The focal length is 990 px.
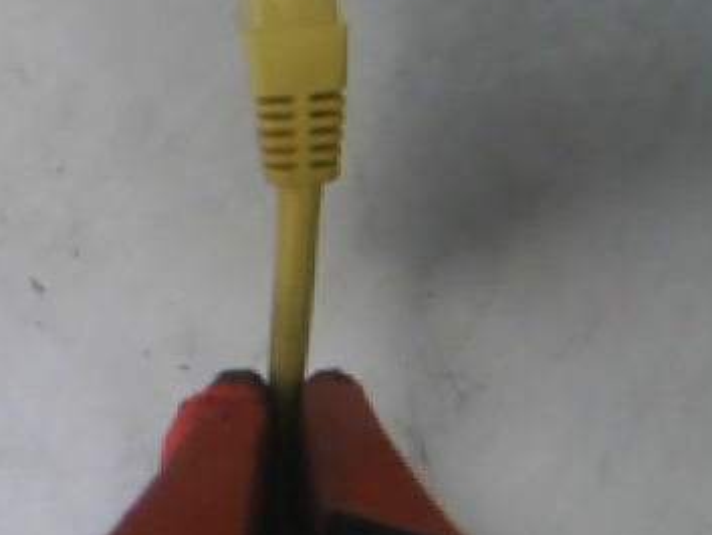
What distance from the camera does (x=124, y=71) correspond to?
15.0cm

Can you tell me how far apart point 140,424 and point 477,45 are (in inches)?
3.16

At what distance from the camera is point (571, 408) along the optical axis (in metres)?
0.164

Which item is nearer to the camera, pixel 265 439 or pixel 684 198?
pixel 265 439

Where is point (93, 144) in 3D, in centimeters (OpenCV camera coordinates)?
(-4.1, -1.9, 15.2)

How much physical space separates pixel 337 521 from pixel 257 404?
0.073 feet

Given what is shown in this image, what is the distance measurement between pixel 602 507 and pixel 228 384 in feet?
0.268

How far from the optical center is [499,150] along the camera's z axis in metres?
0.156

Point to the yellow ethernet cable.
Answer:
(297, 126)

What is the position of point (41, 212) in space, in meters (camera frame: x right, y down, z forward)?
(-0.049, -0.008, 0.153)

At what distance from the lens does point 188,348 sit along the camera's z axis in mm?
158

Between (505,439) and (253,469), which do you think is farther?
(505,439)

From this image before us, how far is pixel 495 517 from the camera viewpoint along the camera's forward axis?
166 millimetres

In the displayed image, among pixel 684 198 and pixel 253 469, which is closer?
pixel 253 469

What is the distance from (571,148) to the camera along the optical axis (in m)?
0.157

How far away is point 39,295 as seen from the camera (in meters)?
0.155

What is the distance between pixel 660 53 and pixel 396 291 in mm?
55

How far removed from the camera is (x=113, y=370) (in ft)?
0.518
